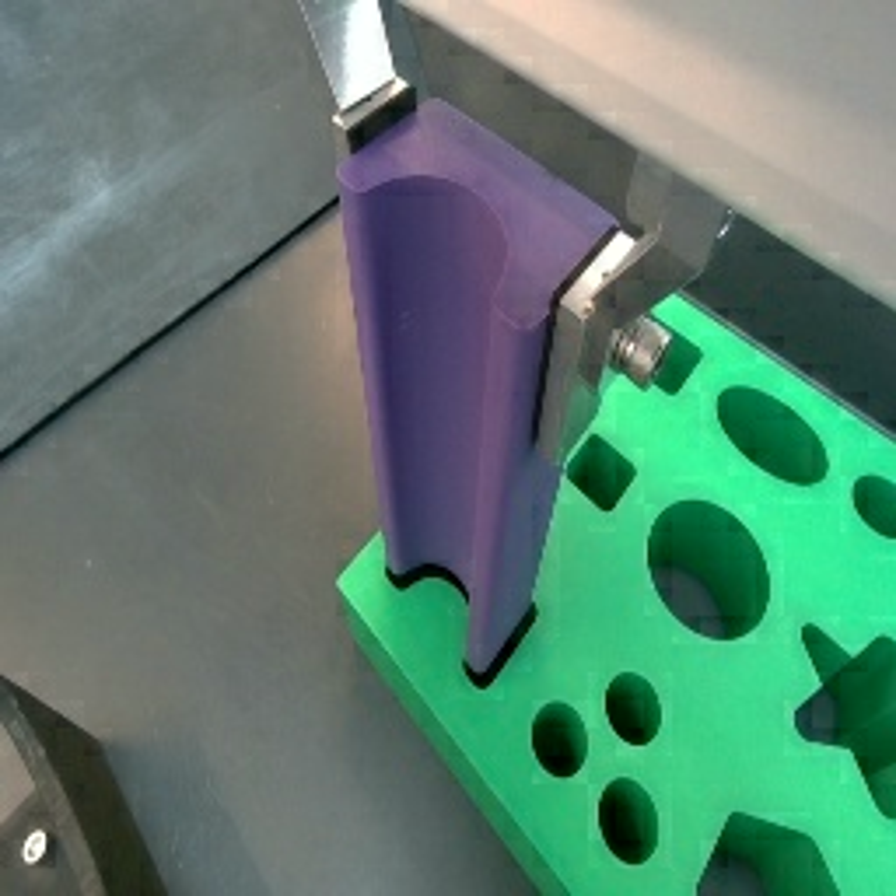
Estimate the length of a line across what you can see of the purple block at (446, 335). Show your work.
Physical size ≈ 14.2 cm
Endpoints: (395, 573), (490, 135)
Apparent size = sqrt((490 - 395)^2 + (573 - 135)^2) = 448 px
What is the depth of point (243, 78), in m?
0.417
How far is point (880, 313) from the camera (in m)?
0.315
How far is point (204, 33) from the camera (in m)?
0.406
